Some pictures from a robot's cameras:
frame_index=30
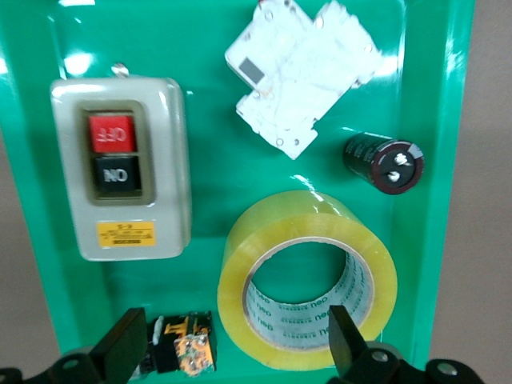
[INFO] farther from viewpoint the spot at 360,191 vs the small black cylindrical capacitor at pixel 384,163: The spot at 360,191
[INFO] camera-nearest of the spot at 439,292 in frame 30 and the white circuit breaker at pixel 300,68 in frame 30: The white circuit breaker at pixel 300,68 in frame 30
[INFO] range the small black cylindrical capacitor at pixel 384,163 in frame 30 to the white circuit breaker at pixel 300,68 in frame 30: 67 millimetres
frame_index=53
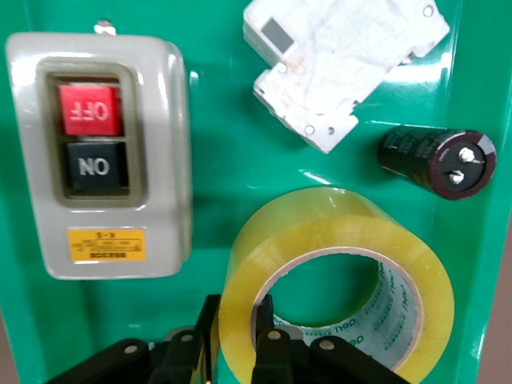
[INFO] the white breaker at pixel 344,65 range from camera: 130 millimetres
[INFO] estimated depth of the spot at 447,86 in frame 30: 177 millimetres
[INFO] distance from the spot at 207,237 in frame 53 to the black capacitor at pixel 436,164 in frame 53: 123 millimetres
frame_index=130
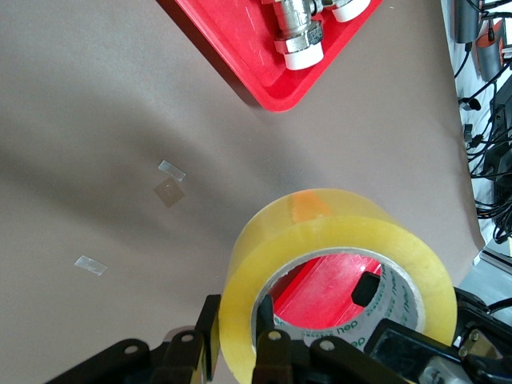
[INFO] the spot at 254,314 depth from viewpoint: 141 millimetres
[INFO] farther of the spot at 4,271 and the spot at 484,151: The spot at 484,151
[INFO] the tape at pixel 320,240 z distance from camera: 130 millimetres
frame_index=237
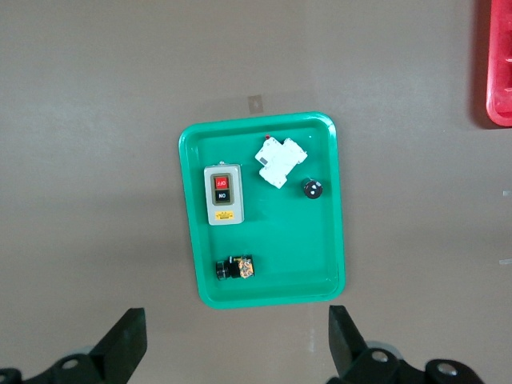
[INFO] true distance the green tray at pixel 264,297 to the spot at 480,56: 551 millimetres
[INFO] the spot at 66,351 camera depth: 622 millimetres
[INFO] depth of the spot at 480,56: 508 millimetres
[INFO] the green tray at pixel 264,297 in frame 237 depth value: 567 millimetres
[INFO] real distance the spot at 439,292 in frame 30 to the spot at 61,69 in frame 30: 317 millimetres
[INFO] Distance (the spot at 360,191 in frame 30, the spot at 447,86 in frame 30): 83 millimetres
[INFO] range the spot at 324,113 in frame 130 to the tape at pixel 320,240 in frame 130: 322 millimetres
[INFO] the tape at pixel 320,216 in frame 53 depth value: 128 millimetres
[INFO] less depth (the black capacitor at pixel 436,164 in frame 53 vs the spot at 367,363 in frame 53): The spot at 367,363 in frame 53
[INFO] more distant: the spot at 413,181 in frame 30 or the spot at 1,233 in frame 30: The spot at 1,233 in frame 30
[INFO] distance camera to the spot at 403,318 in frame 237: 587 millimetres
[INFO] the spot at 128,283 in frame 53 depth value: 188 millimetres
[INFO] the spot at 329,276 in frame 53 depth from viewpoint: 195 millimetres
